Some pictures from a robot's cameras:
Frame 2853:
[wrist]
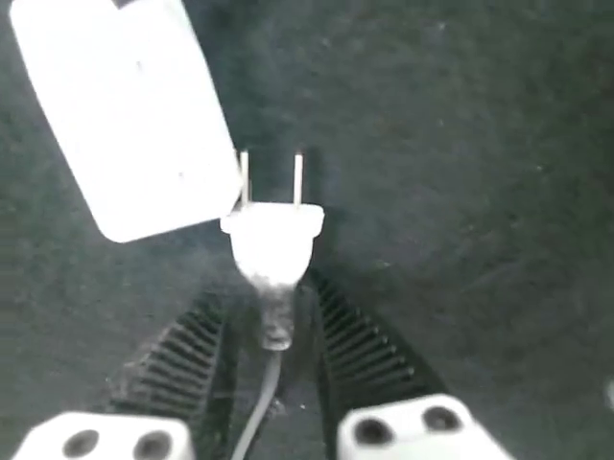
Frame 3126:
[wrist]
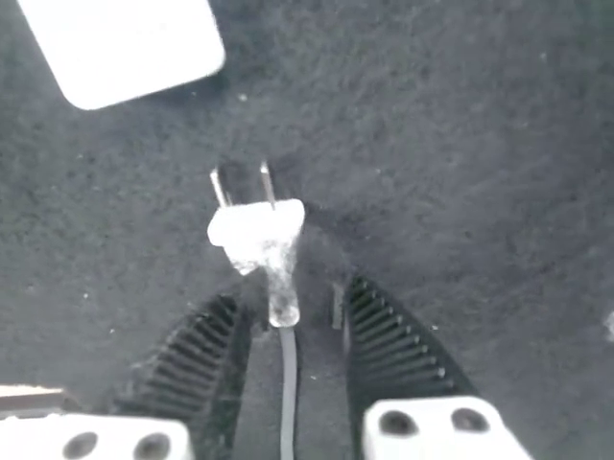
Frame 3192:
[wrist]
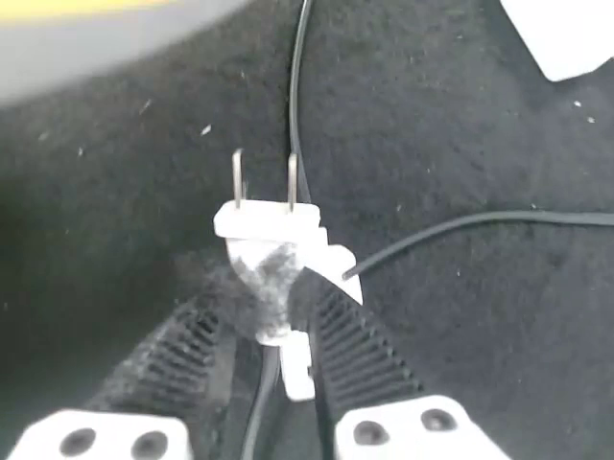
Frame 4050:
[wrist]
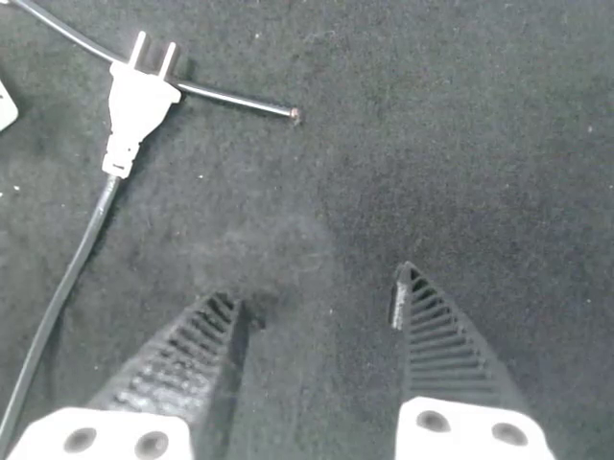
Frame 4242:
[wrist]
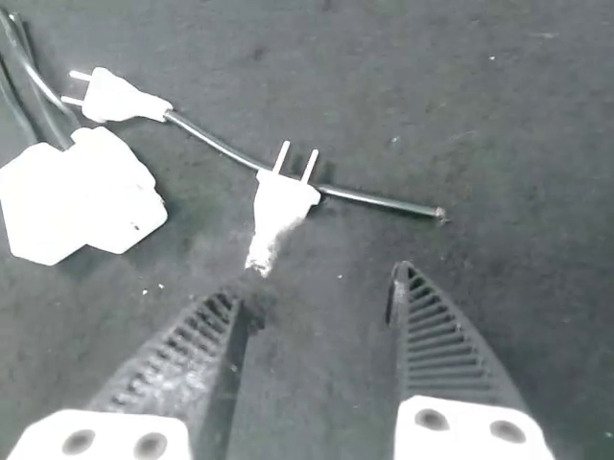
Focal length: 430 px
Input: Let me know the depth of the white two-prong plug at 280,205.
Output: Approximately 0.168 m
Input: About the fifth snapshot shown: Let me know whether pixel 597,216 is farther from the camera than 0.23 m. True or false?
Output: False
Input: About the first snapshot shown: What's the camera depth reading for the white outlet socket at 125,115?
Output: Approximately 0.083 m
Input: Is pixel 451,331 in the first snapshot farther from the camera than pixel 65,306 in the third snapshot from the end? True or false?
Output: False
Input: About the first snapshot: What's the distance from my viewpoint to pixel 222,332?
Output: Approximately 0.104 m
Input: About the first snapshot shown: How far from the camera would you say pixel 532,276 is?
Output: Approximately 0.121 m
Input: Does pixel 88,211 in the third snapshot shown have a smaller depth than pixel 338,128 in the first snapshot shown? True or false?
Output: False
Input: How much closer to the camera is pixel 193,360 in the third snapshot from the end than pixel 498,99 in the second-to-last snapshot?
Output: 0.060 m
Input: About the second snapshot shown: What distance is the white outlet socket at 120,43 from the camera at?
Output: Approximately 0.082 m
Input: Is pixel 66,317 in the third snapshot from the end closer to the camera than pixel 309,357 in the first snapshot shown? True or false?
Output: False
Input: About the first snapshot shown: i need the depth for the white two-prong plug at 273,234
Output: Approximately 0.107 m
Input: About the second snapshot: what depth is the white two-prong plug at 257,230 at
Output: Approximately 0.113 m
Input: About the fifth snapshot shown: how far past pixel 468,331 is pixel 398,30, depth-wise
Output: Approximately 0.079 m
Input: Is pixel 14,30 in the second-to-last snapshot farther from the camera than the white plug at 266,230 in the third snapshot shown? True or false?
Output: True
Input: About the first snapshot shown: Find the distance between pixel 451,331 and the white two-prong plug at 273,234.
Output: Approximately 0.063 m
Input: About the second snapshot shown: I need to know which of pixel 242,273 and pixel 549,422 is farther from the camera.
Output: Pixel 549,422
